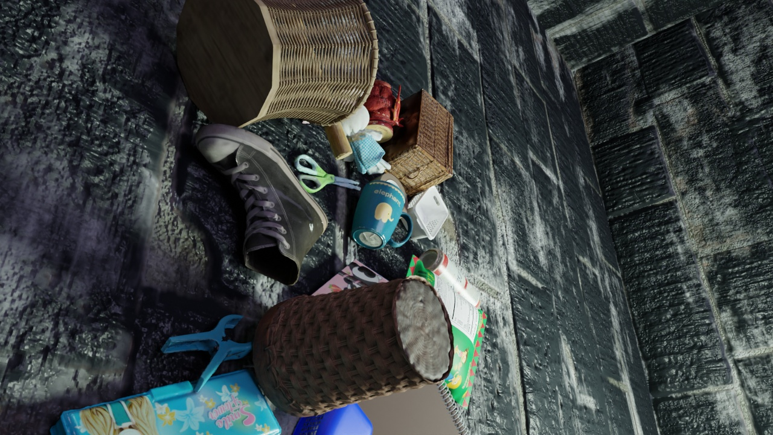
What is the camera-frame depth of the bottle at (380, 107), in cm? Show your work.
Edge pixels: (379, 79), (381, 143)
True size parallel to the image plane ≈ 12.8 cm
Size in pixels = √((381 − 379)² + (143 − 79)²) = 64 px
Focal length ≈ 550 px
Depth = focal length × true size / size in pixels = 550 × 12.8 / 64 = 110.0 cm
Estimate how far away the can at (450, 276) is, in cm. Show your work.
Edge pixels: (420, 254), (479, 301)
True size parallel to the image plane ≈ 15.7 cm
Size in pixels = √((479 − 420)² + (301 − 254)²) = 75 px
Depth = focal length × true size / size in pixels = 550 × 15.7 / 75 = 115.1 cm
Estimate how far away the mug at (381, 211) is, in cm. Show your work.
Edge pixels: (381, 174), (381, 248)
True size parallel to the image plane ≈ 13.2 cm
Size in pixels = 248 − 174 = 74 px
Depth = focal length × true size / size in pixels = 550 × 13.2 / 74 = 98.1 cm
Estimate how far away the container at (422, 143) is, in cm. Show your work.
Edge pixels: (417, 92), (416, 194)
True size parallel to the image plane ≈ 21.8 cm
Size in pixels = √((417 − 416)² + (194 − 92)²) = 102 px
Depth = focal length × true size / size in pixels = 550 × 21.8 / 102 = 117.5 cm
